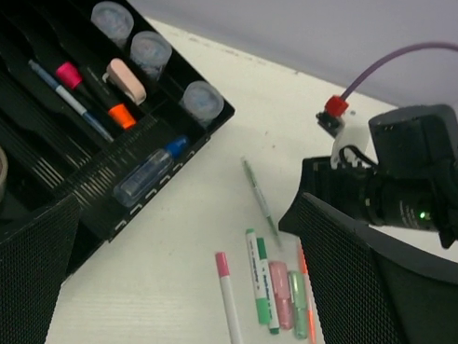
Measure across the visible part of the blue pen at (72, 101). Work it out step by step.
True size ≈ 15.2 cm
Edges: (29, 61), (113, 140)
Apparent size = sqrt((113 - 29)^2 + (140 - 61)^2) = 115 px
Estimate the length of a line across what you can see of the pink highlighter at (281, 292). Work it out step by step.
True size ≈ 8.5 cm
Edges: (276, 261), (288, 329)
Apparent size = sqrt((288 - 276)^2 + (329 - 261)^2) = 69 px
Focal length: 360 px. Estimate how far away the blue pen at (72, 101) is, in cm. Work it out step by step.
Depth = focal length * true size / apparent size = 360 * 15.2 / 115 = 47.6 cm
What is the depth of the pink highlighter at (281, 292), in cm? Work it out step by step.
Depth = focal length * true size / apparent size = 360 * 8.5 / 69 = 44.3 cm
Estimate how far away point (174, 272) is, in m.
0.437
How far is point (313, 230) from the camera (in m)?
0.130
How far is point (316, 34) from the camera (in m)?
0.713
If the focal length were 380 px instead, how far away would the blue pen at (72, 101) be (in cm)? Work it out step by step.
Depth = focal length * true size / apparent size = 380 * 15.2 / 115 = 50.2 cm
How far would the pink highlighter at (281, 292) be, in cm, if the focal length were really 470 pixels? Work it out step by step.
Depth = focal length * true size / apparent size = 470 * 8.5 / 69 = 57.9 cm
